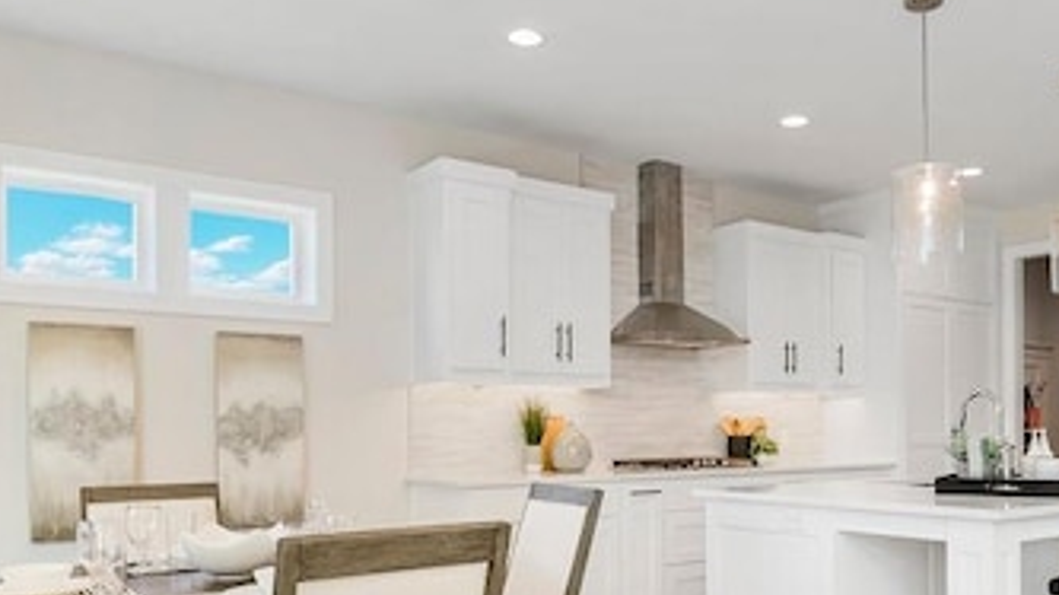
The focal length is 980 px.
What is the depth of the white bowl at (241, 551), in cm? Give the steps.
Edge pixels: (184, 549), (277, 549)
Actual size ≈ 24.1 cm
Size in the image = 277 − 184 = 93 px
Depth = focal length × actual size / size in the image = 980 × 24.1 / 93 = 254.0 cm
